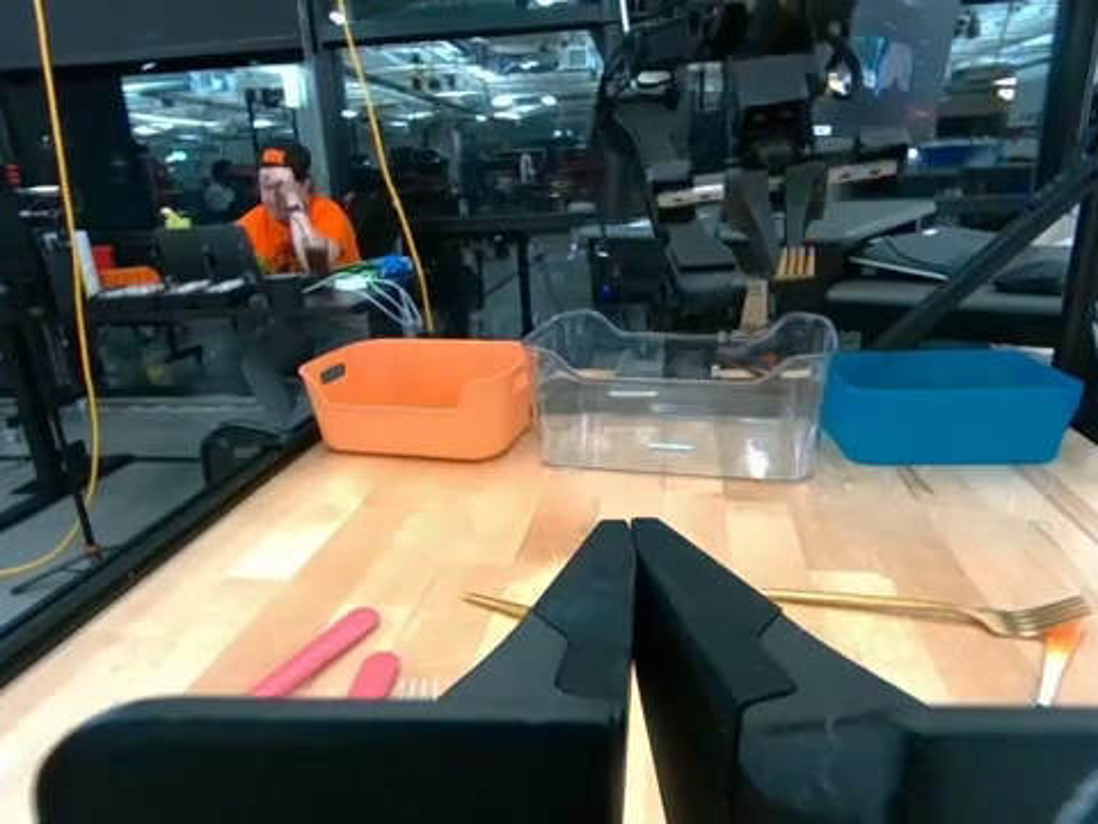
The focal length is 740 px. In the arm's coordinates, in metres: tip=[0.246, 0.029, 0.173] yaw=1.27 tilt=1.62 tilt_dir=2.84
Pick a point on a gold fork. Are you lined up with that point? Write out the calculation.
Gold fork: at (1003, 621)
Spot straight below the gripper: below the image
Error right in the image ≈ 0.228 m
Error up in the image ≈ 0.252 m
Image right, in the arm's axes = (cos(yaw), sin(yaw)) = (cos(1.27), sin(1.27)) = (0.296, 0.955)
Image up, in the arm's axes = (-sin(yaw), cos(yaw)) = (-0.955, 0.296)
Move = error right × image right + error up × image up = 0.228 × (0.296, 0.955) + 0.252 × (-0.955, 0.296) = (-0.173, 0.292) m
Goal = tip + move = (0.246, 0.029) + (-0.173, 0.292) = (0.073, 0.321) m
Length of the move = √((-0.173)² + 0.292²) = 0.339 m
Lined up (within 0.02 m)? 0.339 ≥ 0.02, so no
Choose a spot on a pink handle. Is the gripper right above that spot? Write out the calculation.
Pink handle: at (353, 628)
Spot straight below the gripper: below the image
Error right in the image ≈ -0.129 m
Error up in the image ≈ 0.261 m
Image right, in the arm's axes = (cos(yaw), sin(yaw)) = (cos(1.27), sin(1.27)) = (0.296, 0.955)
Image up, in the arm's axes = (-sin(yaw), cos(yaw)) = (-0.955, 0.296)
Move = error right × image right + error up × image up = -0.129 × (0.296, 0.955) + 0.261 × (-0.955, 0.296) = (-0.287, -0.046) m
Goal = tip + move = (0.246, 0.029) + (-0.287, -0.046) = (-0.041, -0.017) m
Length of the move = √((-0.287)² + (-0.046)²) = 0.291 m
Lined up (within 0.02 m)? 0.291 ≥ 0.02, so no
